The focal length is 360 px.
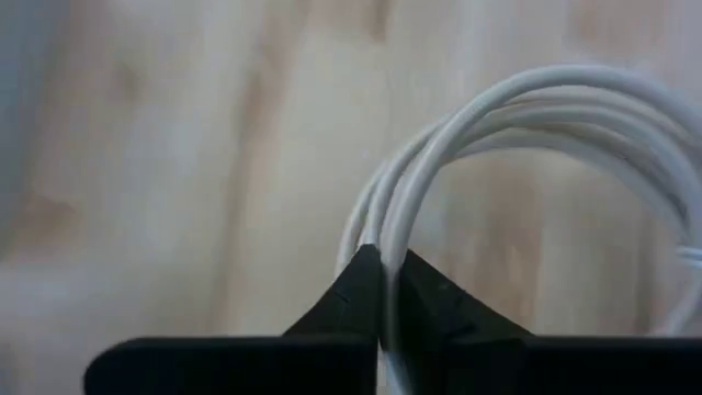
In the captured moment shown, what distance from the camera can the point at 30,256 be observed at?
0.171 metres

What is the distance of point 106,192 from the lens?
0.569ft

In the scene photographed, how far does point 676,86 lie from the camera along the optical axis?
168 mm

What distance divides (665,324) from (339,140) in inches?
6.51

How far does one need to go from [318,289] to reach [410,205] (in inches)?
3.26

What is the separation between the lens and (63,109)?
0.592 ft

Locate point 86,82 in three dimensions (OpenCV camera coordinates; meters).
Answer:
(-0.139, -0.061, 0.182)

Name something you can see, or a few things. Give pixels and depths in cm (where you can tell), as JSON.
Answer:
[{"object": "smooth white coiled USB cable", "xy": [527, 155]}, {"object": "pale wood-grain table", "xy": [166, 165], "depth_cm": 17.4}]

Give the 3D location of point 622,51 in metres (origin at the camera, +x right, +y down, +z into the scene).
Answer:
(0.131, -0.073, 0.171)

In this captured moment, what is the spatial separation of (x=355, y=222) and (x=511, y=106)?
0.260 feet

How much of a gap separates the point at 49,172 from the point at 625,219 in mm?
278

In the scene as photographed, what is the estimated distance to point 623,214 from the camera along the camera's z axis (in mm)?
161

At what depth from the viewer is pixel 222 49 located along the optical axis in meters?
0.181

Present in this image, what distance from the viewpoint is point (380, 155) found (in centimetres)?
17.0

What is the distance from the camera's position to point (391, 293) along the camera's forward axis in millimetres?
90
